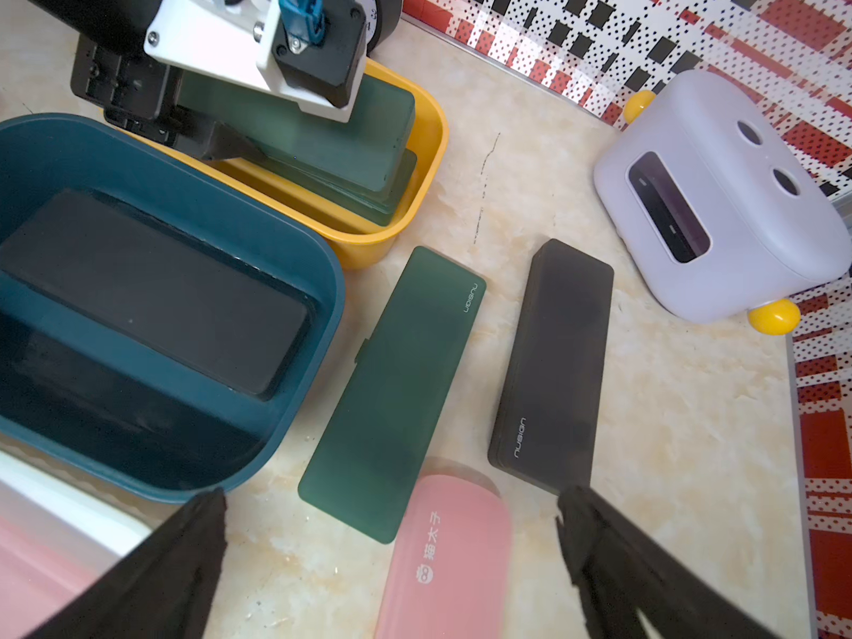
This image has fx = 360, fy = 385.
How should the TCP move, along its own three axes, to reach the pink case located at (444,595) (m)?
right: 0.034 m, down: 0.163 m and forward: 0.067 m

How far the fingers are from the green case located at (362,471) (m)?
0.149 m

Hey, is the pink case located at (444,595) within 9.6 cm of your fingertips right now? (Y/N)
N

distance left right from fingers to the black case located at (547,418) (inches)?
right: 4.7 in

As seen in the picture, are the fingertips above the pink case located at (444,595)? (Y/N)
Y

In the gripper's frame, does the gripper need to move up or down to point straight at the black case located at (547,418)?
down

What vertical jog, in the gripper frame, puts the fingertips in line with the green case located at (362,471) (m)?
down: 0.104 m

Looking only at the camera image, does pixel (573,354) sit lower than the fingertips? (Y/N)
N

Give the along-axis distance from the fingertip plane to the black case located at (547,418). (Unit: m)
0.149 m

